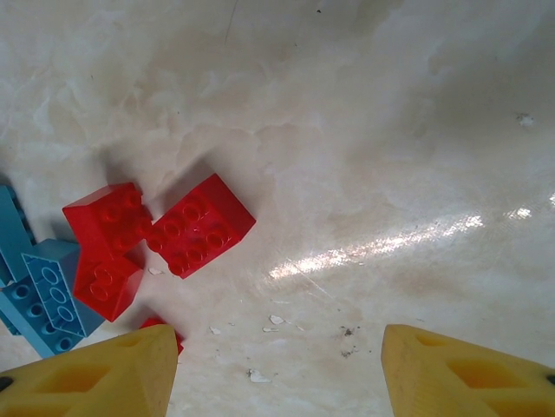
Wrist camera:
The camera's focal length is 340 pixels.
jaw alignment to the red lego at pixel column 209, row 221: Left by 3 centimetres, then up by 0 centimetres.
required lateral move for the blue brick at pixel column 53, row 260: Left.
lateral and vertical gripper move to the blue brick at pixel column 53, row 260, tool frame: Left by 14 centimetres, then down by 4 centimetres.
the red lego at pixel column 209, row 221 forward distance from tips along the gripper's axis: 7 centimetres.
